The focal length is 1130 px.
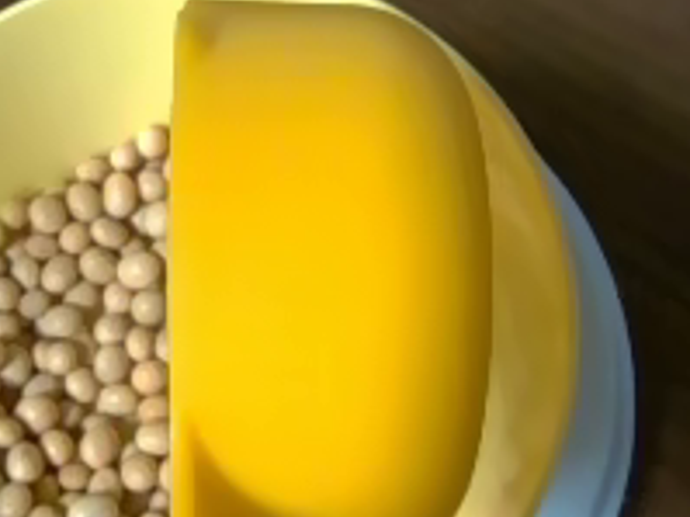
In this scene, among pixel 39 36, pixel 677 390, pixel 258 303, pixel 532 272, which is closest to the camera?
pixel 258 303

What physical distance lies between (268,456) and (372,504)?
0.010 metres

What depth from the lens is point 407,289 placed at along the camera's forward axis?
4.04 inches

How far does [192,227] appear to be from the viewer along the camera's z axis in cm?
10.1

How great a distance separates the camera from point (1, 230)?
20.1 cm

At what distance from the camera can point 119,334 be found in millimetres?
197

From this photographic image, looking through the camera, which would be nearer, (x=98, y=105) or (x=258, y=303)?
(x=258, y=303)

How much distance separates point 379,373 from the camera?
0.330ft

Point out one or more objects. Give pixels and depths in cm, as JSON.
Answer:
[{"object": "beans", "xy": [53, 369], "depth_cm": 19.4}, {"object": "yellow scoop", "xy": [331, 338], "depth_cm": 10.0}]

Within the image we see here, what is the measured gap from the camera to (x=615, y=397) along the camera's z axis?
0.203 meters

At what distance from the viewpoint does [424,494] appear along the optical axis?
0.334ft

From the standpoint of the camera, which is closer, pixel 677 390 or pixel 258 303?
pixel 258 303

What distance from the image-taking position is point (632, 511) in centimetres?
23.0

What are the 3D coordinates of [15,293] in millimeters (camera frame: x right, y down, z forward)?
(-60, 6, 200)

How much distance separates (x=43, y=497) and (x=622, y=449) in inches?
4.06

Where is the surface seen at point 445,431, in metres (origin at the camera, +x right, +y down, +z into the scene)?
(0.009, 0.016, 0.103)

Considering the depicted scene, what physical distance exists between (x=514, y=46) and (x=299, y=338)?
0.181 m

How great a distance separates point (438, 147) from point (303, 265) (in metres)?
0.018
